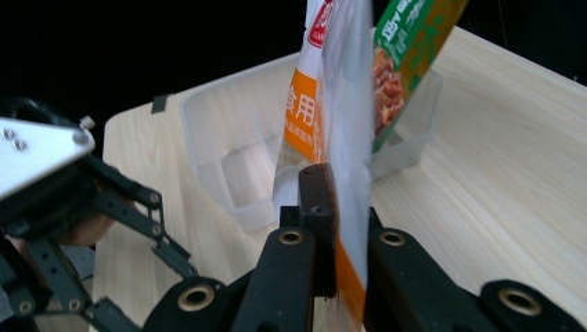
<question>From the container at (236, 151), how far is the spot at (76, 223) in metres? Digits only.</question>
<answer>0.203</answer>
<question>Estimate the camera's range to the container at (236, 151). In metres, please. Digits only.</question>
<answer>0.382</answer>
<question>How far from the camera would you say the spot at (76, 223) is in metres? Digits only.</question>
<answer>0.203</answer>
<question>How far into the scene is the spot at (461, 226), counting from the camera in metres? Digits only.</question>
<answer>0.274</answer>
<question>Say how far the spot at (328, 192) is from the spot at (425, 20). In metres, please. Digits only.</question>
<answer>0.221</answer>
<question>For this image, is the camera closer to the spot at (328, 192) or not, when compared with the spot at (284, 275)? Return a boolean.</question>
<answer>false</answer>
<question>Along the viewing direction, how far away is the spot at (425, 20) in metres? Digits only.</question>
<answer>0.242</answer>
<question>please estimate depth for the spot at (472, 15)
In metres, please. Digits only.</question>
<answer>1.241</answer>
